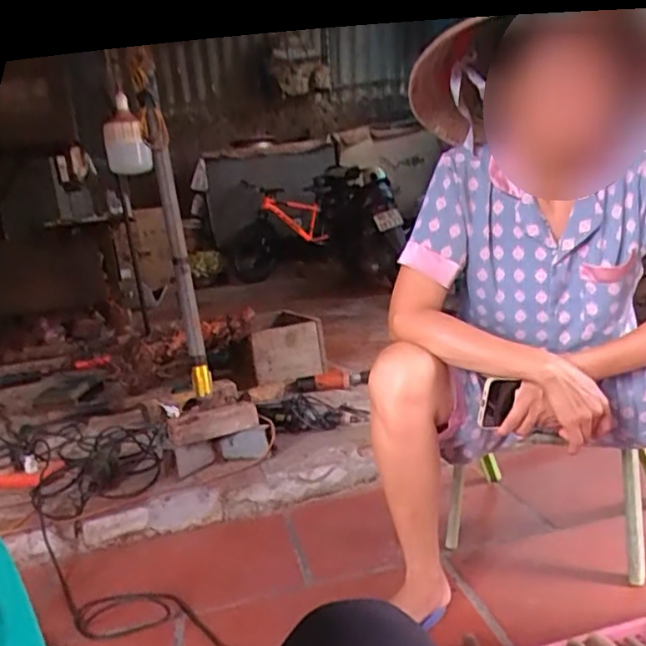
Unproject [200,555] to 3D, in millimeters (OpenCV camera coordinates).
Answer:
(-269, 511, 1369)

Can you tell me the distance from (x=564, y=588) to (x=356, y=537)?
428 mm

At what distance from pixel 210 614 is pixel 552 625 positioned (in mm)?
600

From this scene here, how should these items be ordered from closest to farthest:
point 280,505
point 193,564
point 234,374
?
point 193,564, point 280,505, point 234,374

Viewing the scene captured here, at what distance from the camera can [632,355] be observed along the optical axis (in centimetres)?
89.6

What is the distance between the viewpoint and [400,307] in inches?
36.78

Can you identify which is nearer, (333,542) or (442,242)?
(442,242)

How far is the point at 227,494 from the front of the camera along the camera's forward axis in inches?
57.91

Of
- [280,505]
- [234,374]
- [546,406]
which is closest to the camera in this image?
[546,406]

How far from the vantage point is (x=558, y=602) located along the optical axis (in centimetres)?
108.1

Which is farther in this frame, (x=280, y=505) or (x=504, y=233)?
(x=280, y=505)

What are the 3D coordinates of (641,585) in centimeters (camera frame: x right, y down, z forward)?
(55.0, 45.3, 107.5)

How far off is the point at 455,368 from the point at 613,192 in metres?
0.350

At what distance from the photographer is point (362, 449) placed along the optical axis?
5.159 ft

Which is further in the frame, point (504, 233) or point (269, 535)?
point (269, 535)

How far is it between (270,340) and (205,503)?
86.7cm

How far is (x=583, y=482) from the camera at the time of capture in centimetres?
153.2

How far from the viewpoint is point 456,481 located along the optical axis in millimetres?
1260

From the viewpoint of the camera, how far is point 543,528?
1.304m

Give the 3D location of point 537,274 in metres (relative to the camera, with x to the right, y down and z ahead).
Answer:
(0.334, -0.076, 0.973)

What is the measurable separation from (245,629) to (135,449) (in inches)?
29.56

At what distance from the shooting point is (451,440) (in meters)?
0.988

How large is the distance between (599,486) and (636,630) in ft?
2.275
